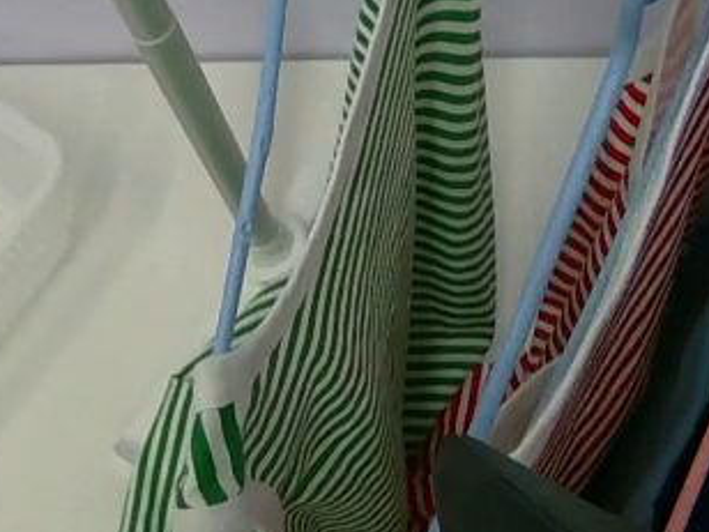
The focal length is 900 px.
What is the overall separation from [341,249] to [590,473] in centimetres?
12.6

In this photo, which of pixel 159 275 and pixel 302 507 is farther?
pixel 159 275

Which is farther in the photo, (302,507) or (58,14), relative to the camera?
(58,14)

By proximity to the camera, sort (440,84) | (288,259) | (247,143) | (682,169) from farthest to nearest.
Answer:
(247,143)
(288,259)
(440,84)
(682,169)

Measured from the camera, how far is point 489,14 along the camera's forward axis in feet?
2.176

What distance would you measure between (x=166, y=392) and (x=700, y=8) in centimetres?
40.8

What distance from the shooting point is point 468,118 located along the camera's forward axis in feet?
1.402

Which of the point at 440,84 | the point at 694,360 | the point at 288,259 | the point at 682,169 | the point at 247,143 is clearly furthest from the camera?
the point at 247,143

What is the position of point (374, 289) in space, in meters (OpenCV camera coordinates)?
(0.006, 0.008, 0.320)

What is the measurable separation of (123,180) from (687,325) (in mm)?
506

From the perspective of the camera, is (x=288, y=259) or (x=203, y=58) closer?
(x=288, y=259)

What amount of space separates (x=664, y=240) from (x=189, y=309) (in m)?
0.433

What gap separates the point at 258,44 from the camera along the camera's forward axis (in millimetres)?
732

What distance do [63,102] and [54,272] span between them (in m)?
0.172

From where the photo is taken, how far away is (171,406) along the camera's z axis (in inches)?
23.01

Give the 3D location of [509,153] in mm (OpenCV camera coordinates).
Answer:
(106, -78, 662)

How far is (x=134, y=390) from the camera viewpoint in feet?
2.057

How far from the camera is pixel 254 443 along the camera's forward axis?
222 millimetres

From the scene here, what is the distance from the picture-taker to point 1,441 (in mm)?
627

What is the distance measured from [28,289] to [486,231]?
35.9 cm

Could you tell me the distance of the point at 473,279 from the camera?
0.502m

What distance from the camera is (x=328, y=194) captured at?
9.99 inches

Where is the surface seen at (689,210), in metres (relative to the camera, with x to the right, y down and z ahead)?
(0.100, -0.016, 0.292)
